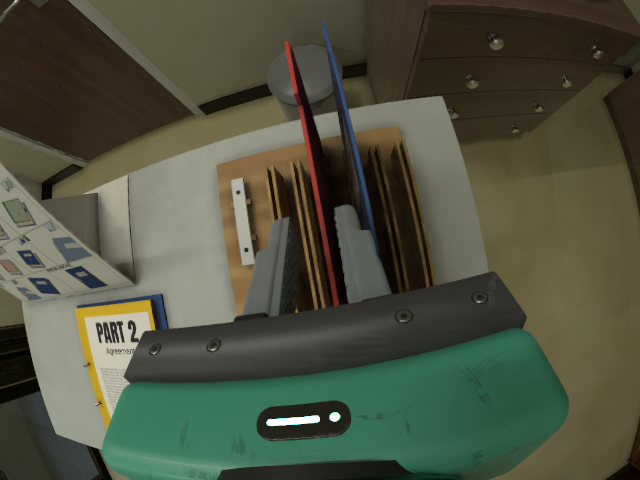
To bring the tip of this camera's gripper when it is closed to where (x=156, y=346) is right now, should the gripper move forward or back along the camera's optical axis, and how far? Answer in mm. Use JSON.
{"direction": "back", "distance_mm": 88}

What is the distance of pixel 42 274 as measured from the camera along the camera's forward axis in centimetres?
37.7

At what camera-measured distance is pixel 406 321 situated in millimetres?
68

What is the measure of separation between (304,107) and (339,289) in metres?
0.132

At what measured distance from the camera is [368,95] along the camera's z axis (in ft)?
3.974

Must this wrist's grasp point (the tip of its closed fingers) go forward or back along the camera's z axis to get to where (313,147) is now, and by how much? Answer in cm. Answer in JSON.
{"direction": "forward", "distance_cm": 5.0}

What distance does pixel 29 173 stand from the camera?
1.176m

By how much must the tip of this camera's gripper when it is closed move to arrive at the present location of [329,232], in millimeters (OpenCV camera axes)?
(9, 2, 45)

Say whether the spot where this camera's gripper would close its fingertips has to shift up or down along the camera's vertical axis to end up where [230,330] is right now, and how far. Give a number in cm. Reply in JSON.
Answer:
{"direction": "down", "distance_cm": 3.2}

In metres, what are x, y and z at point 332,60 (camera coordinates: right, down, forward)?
(0.008, -0.122, 0.179)

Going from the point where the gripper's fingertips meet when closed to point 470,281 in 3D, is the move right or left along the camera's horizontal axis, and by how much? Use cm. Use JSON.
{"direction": "right", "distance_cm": 4.3}

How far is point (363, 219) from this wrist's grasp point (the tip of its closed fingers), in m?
0.087

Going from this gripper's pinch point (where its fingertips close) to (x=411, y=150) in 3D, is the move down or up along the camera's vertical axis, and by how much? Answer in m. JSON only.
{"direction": "up", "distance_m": 0.119}

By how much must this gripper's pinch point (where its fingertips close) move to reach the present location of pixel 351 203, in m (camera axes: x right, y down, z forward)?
(0.044, -0.041, 0.226)

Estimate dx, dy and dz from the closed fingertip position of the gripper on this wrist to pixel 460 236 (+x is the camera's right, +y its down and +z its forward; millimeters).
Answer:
(194, 2, 216)

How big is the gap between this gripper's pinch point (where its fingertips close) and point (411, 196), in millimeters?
200

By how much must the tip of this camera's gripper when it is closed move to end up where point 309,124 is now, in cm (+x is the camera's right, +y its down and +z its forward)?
(-0.6, -8.3, 5.7)

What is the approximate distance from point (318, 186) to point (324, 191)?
0.057 m

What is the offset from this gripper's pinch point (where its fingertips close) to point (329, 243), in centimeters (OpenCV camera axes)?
(0.8, 0.9, 2.5)

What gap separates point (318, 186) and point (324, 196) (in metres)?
0.043
